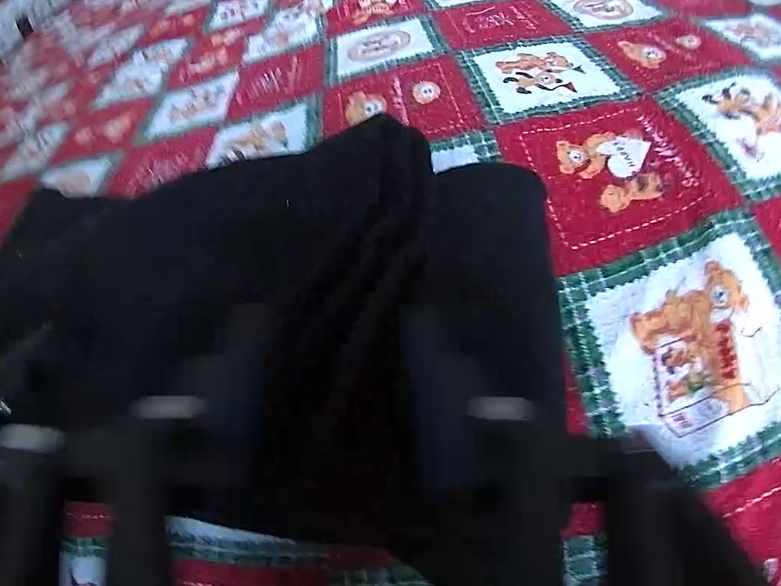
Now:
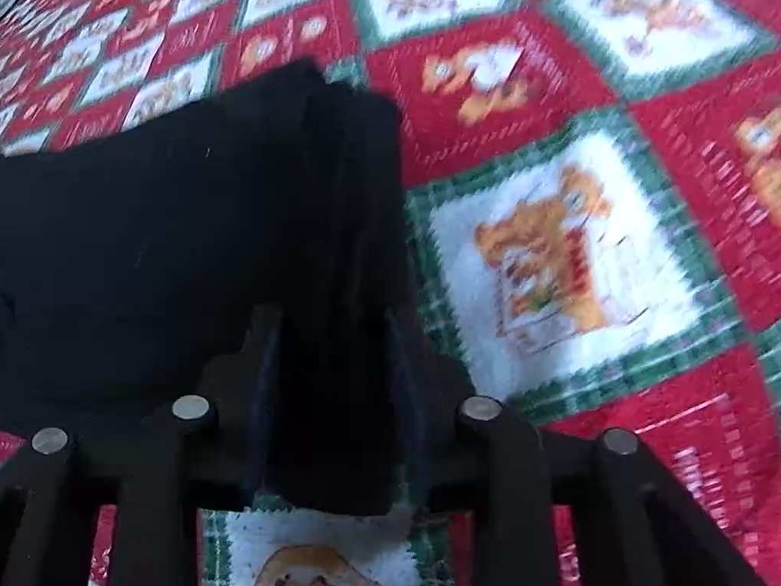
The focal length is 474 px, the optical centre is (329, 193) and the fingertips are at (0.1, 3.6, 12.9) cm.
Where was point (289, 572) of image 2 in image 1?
out of view
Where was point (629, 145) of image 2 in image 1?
[756, 246]
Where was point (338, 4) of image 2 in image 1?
[448, 70]
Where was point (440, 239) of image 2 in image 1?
[598, 328]
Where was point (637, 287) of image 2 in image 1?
[770, 372]
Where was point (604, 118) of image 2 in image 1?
[735, 220]
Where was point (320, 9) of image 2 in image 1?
[429, 72]
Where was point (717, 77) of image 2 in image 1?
out of view
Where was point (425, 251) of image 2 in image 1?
[585, 339]
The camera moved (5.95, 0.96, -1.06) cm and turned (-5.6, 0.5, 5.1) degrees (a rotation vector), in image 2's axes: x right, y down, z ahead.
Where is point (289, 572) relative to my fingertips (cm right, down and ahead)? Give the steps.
Match in image 1: out of view, so can't triangulate
Depth by eye ≈ 11.5 cm
Right of the camera ≈ -1.3 cm
Down from the camera ≈ 12.1 cm
Offset = (right, down, depth) - fingertips = (-1.3, 12.1, 11.5) - (0.1, 3.6, 12.9) = (-1.4, 8.5, -1.4) cm
Would the fingertips close on that exact spot? no
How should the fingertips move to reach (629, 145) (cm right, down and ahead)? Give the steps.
Match in image 1: (756, 246)
Lens distortion: too large to triangulate
Depth by eye ≈ 13.5 cm
Right of the camera ≈ 10.1 cm
Down from the camera ≈ -1.6 cm
Offset = (right, down, depth) - fingertips = (10.1, -1.6, 13.5) - (0.1, 3.6, 12.9) = (10.0, -5.2, 0.6) cm
Would the fingertips close on that exact spot? no
